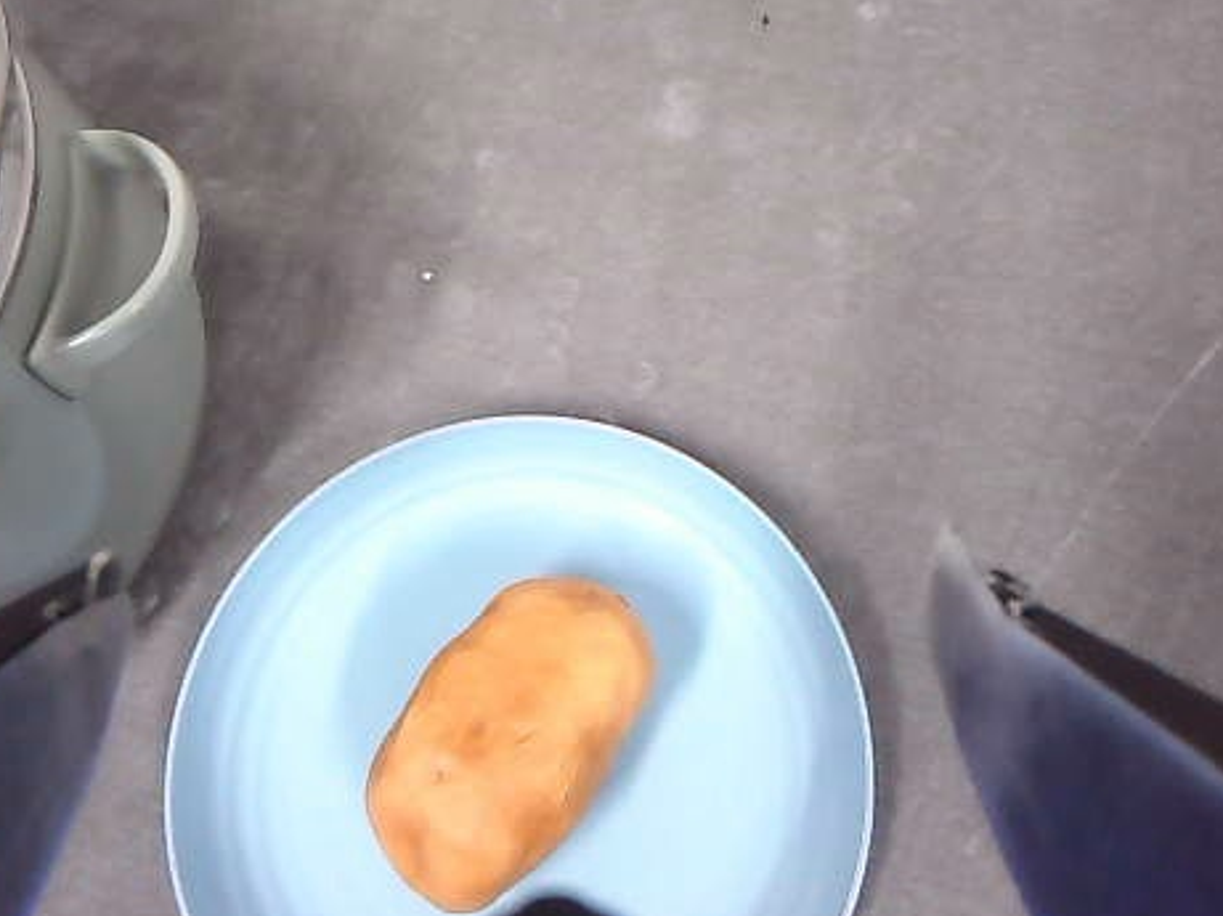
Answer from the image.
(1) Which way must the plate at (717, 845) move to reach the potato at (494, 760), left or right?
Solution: left
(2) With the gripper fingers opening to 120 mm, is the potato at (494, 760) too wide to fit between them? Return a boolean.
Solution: false
